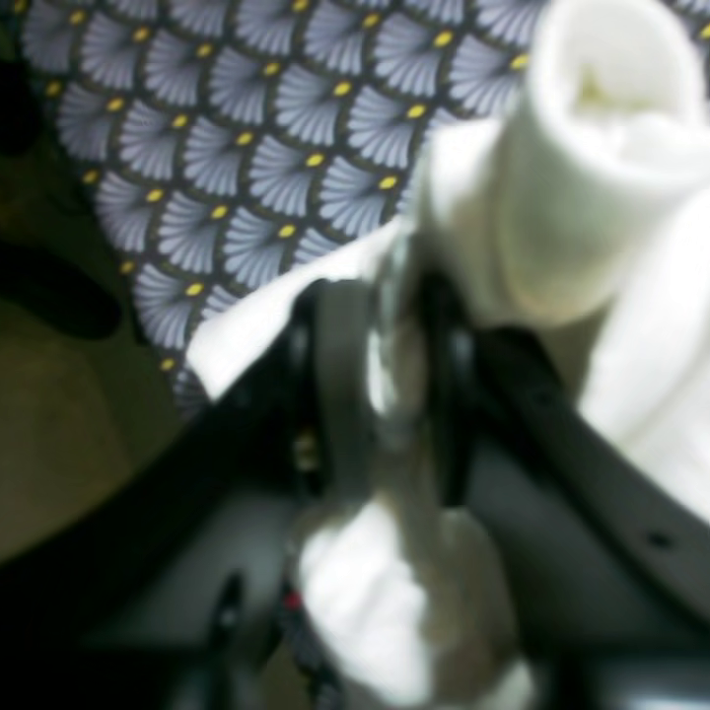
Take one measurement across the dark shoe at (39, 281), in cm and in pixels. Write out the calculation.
Physical size ~ 10.8 cm
Opposite edges: (26, 309), (52, 255)
Size in pixels = sqrt((52 - 26)**2 + (309 - 255)**2) = 60 px
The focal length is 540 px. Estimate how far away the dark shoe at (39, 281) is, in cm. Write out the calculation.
Depth = focal length * physical size / size in pixels = 540 * 10.8 / 60 = 97.2 cm
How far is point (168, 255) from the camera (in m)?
0.189
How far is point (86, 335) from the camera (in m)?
1.008
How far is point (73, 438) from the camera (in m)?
1.008
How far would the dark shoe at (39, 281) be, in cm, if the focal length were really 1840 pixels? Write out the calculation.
Depth = focal length * physical size / size in pixels = 1840 * 10.8 / 60 = 331.2 cm
